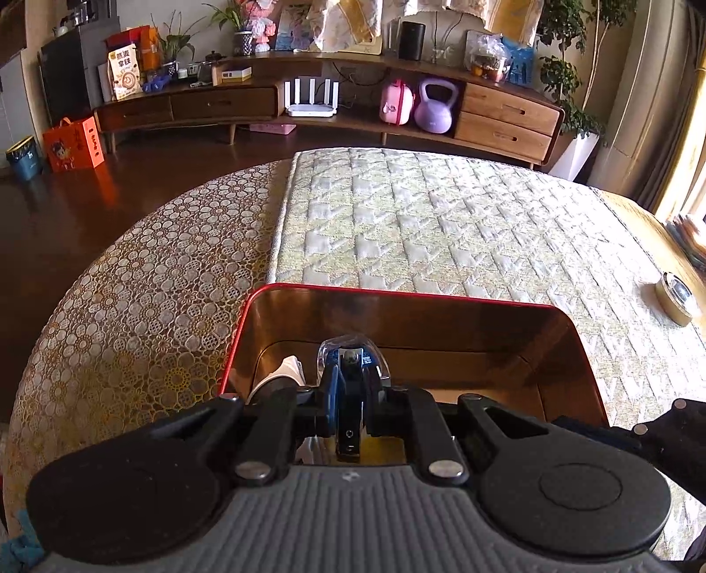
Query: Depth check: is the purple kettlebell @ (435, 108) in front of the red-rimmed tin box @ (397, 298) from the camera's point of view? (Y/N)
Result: N.
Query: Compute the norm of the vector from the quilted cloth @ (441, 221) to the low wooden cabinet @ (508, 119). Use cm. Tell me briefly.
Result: approx 135.4 centimetres
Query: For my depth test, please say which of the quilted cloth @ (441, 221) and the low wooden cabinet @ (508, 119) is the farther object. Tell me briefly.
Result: The low wooden cabinet is further.
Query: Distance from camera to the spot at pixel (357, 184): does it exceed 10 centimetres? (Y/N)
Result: Y.
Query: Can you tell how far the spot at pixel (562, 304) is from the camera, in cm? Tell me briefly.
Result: Roughly 25.7 centimetres.
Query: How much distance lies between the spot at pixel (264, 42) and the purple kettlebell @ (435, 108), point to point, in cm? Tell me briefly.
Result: Close to 93.5 centimetres.
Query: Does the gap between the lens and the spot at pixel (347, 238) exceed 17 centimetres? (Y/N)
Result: Y.
